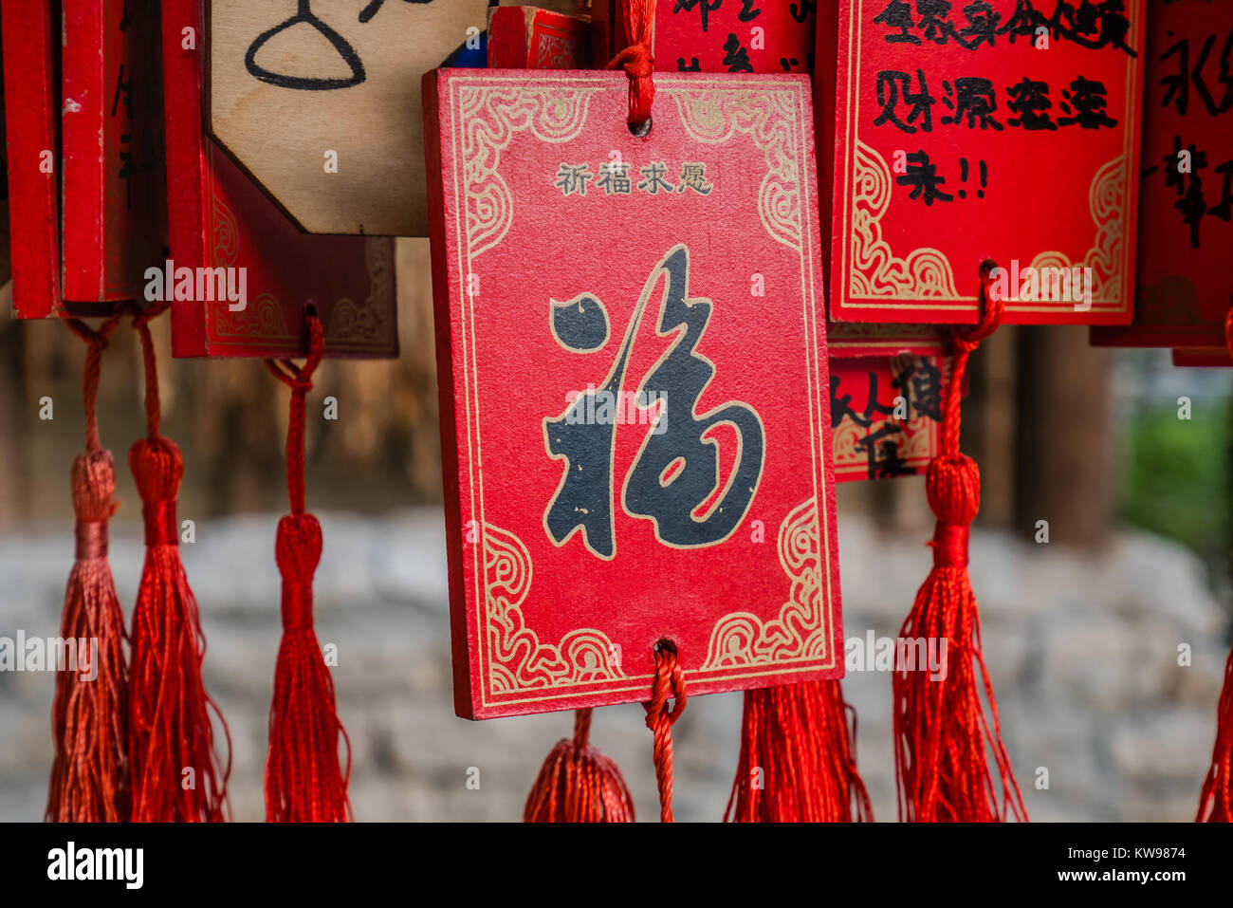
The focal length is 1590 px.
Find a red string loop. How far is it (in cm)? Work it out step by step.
Location: (665, 719)
Endpoints: (662, 821), (667, 644)
Size in the image = √((667 − 662)² + (821 − 644)²) = 177 px
Real size ≈ 3.3 cm
Depth = focal length × real size / size in the image = 1590 × 3.3 / 177 = 29.6 cm
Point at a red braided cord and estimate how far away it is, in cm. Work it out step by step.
Location: (297, 407)
Endpoints: (292, 510), (309, 313)
Size in the image = √((309 − 292)² + (510 − 313)²) = 198 px
Real size ≈ 4.4 cm
Depth = focal length × real size / size in the image = 1590 × 4.4 / 198 = 35.3 cm
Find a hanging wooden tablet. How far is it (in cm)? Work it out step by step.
Location: (632, 389)
Endpoints: (612, 73), (656, 699)
Size in the image = √((656 − 612)² + (699 − 73)²) = 628 px
Real size ≈ 11.7 cm
Depth = focal length × real size / size in the image = 1590 × 11.7 / 628 = 29.6 cm
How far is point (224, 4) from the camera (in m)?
0.312
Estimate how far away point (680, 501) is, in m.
0.301
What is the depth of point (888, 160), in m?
0.320
